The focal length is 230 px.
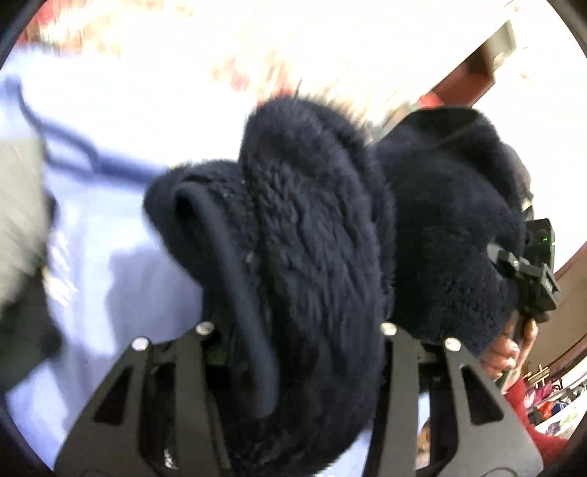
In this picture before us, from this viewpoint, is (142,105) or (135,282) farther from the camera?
(142,105)

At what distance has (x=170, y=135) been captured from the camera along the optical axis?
320 mm

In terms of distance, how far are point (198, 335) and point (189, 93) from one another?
1.431 feet

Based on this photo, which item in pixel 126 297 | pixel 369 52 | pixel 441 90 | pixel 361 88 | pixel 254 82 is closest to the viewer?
pixel 126 297

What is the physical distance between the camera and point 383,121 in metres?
1.31

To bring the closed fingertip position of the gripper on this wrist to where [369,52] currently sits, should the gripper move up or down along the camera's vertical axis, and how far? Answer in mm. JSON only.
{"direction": "up", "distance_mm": 979}

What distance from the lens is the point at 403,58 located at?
929mm

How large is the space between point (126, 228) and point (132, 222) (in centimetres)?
1.5

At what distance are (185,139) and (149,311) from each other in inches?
11.29

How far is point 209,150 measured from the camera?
372 mm

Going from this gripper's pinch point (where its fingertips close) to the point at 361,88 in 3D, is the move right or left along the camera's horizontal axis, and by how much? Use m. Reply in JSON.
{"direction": "right", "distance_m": 0.375}

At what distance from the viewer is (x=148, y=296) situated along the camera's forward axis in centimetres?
23.6

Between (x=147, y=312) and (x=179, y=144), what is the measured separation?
273 mm

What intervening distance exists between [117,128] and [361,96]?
49.74 inches

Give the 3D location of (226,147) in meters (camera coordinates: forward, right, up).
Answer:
(0.396, -0.134, 0.161)

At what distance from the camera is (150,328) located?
21.5 cm

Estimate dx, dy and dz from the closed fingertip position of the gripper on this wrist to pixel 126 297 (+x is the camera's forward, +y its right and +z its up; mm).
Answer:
(82, -212, -47)

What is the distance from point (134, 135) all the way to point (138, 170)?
6.1cm

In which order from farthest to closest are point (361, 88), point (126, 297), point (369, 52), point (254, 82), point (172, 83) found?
point (361, 88)
point (369, 52)
point (254, 82)
point (172, 83)
point (126, 297)

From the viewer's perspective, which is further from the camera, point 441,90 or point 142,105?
point 441,90

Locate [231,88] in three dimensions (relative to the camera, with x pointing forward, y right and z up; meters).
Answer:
(0.413, -0.145, 0.317)

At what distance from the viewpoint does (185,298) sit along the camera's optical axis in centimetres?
27.1

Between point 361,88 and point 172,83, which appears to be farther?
point 361,88

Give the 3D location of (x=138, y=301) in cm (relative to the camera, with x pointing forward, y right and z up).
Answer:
(22.2, -19.8, -8.7)

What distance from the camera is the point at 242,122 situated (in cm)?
42.1

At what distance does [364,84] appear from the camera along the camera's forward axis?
105.0 cm

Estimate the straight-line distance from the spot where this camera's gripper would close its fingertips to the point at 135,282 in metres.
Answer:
0.23
